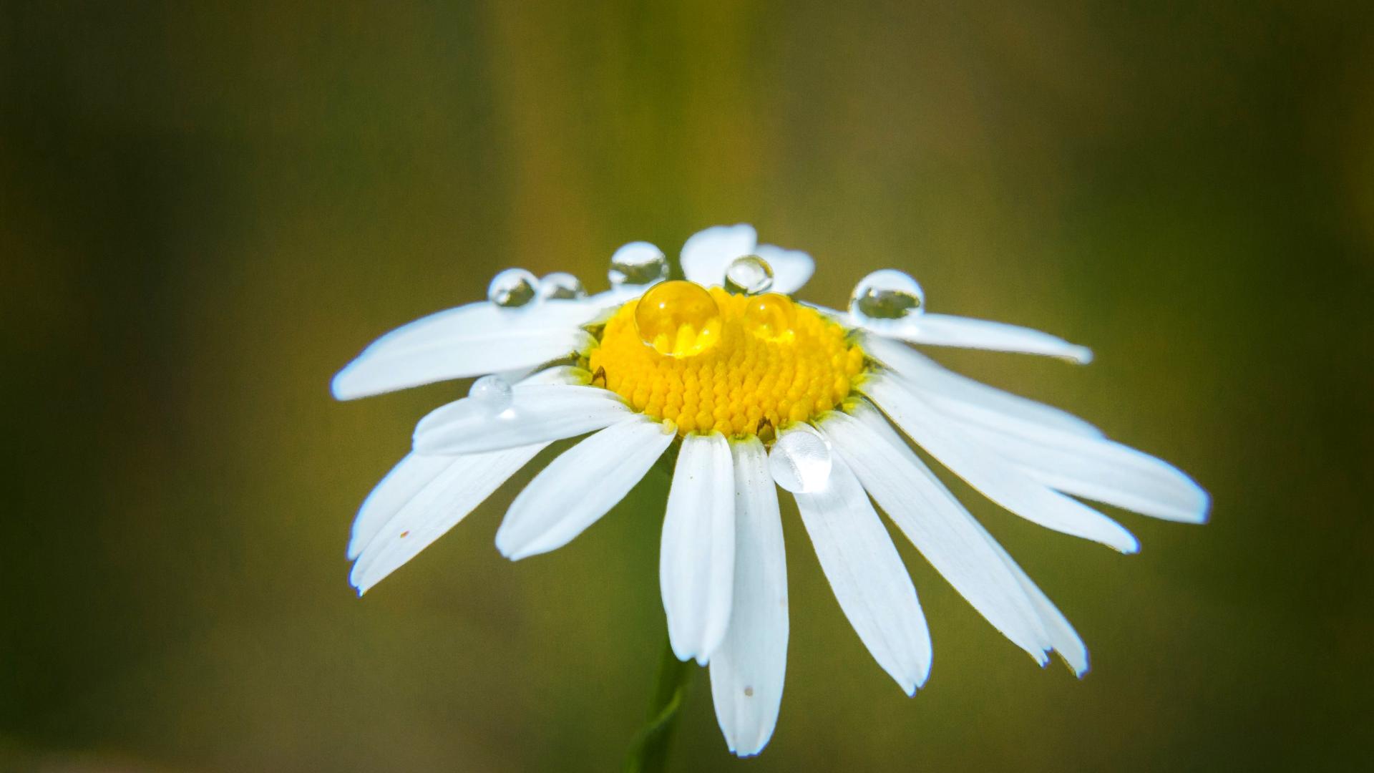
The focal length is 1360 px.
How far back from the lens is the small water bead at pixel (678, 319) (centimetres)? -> 5 centimetres
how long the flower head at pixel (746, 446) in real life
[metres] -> 0.03 metres
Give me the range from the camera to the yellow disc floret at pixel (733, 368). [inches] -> 2 inches
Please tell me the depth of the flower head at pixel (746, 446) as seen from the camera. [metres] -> 0.04 metres
